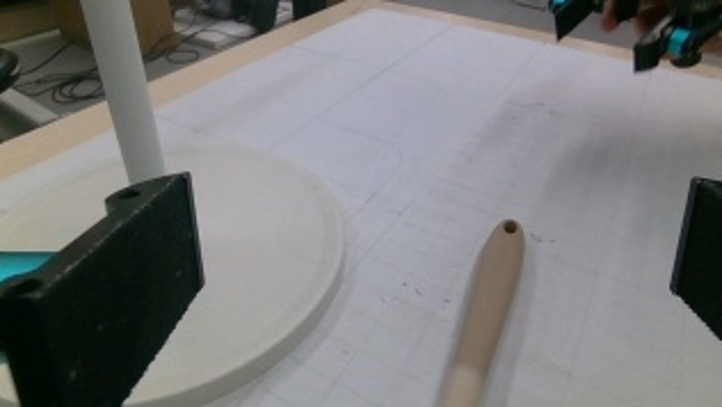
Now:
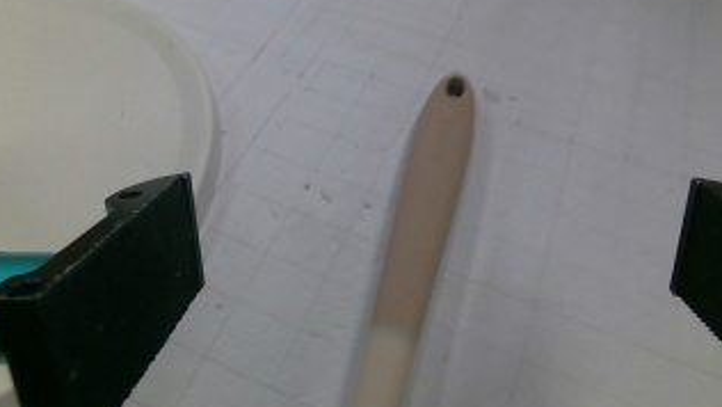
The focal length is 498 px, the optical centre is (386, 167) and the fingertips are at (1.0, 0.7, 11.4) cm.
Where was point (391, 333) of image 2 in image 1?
[467, 369]
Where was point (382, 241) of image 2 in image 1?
[458, 323]
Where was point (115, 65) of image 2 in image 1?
[278, 197]
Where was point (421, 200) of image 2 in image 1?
[486, 295]
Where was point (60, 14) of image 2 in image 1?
[243, 163]
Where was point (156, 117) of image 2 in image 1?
[306, 232]
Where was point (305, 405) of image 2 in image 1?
out of view
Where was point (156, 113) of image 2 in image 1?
[306, 229]
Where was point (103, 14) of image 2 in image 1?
[271, 165]
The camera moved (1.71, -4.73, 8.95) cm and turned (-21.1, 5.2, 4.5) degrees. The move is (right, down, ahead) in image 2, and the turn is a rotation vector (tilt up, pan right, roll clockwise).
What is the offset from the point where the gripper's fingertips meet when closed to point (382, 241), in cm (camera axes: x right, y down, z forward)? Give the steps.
In image 1: (458, 323)
Lens distortion: small
Without the rotation = (458, 323) rotated by (21.1, -5.2, -4.5) degrees = (414, 130)
Shift in y = 130 - 241 = -111 px
Pixels from centre = 130 - 167 = -37 px
Depth = (focal length · move down - pixels from centre · move ahead) / shift = (498 · (-4.73) - (-37) · 8.95) / (-111) = (-2355.54 - (-331.15)) / (-111) = -2024.39 / (-111) = 18.2 cm
Right of the camera = (x - centre x) · depth / focal length = (382 - 386) · 18.2 / 498 = -0.1 cm
Down from the camera = (y - centre y) · depth / focal length = (241 - 167) · 18.2 / 498 = 2.7 cm
Offset = (right, down, depth) - fingertips = (-0.1, 2.7, 18.2) - (1.0, 0.7, 11.4) = (-1.1, 2.0, 6.8) cm
Between the fingers? no
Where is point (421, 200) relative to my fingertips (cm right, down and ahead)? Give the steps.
In image 1: (486, 295)
Lens distortion: small
Without the rotation = (486, 295) rotated by (21.1, -5.2, -4.5) degrees = (440, 102)
Shift in y = 102 - 200 = -98 px
Pixels from centre = 102 - 167 = -65 px
Depth = (focal length · move down - pixels from centre · move ahead) / shift = (498 · (-4.73) - (-65) · 8.95) / (-98) = (-2355.54 - (-581.75)) / (-98) = -1773.79 / (-98) = 18.1 cm
Right of the camera = (x - centre x) · depth / focal length = (421 - 386) · 18.1 / 498 = 1.3 cm
Down from the camera = (y - centre y) · depth / focal length = (200 - 167) · 18.1 / 498 = 1.2 cm
Offset = (right, down, depth) - fingertips = (1.3, 1.2, 18.1) - (1.0, 0.7, 11.4) = (0.3, 0.5, 6.7) cm
Between the fingers? no
